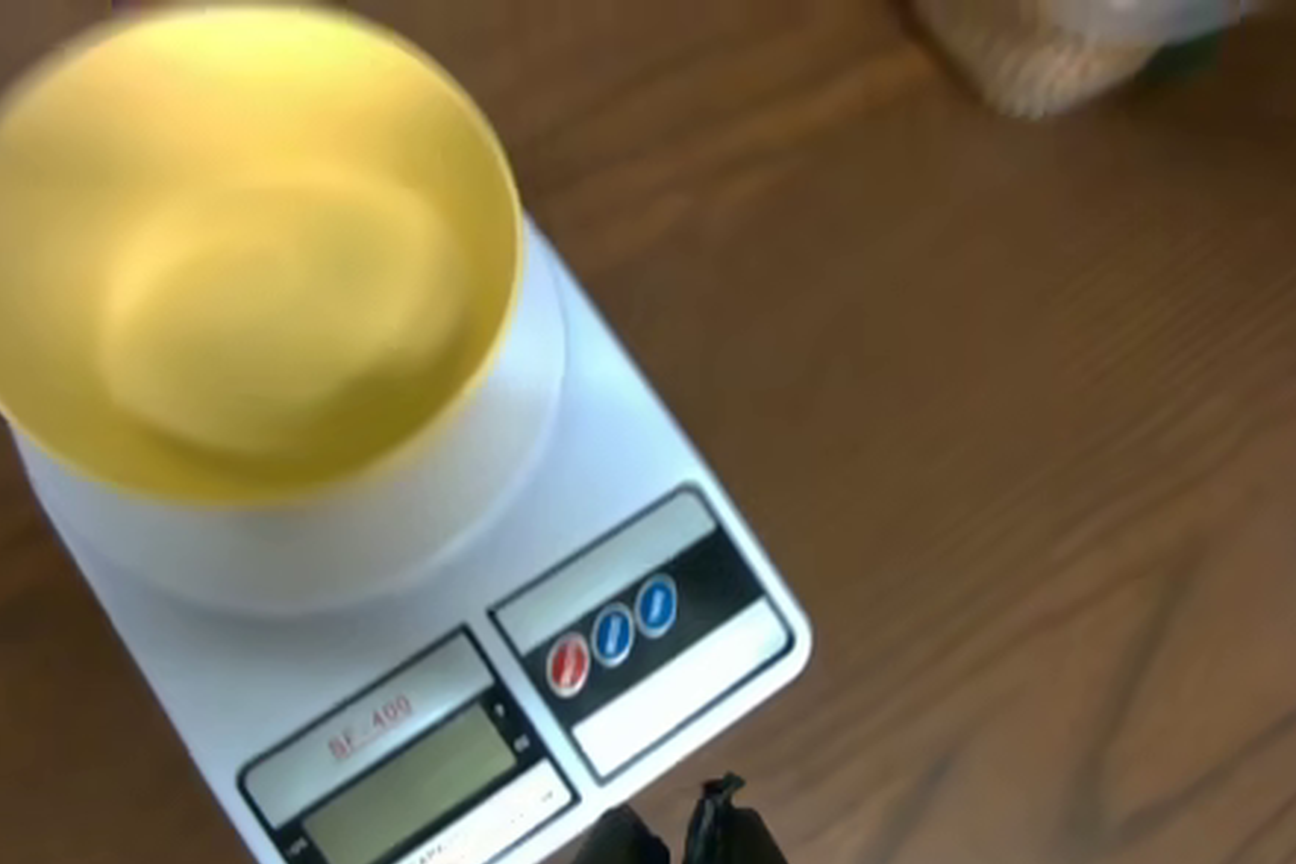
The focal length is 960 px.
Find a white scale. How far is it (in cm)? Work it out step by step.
Pixel: (418, 724)
Edges: (174, 727), (663, 408)
Span in pixels = √((663 − 174)² + (727 − 408)²) = 584 px
Real span ≈ 15.1 cm
Depth = focal length × real span ÷ span in pixels = 960 × 15.1 ÷ 584 = 24.8 cm
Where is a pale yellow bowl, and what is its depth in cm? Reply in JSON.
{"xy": [227, 245], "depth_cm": 24.5}
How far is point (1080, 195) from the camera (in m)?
0.338
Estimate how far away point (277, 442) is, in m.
0.237
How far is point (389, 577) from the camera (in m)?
0.242
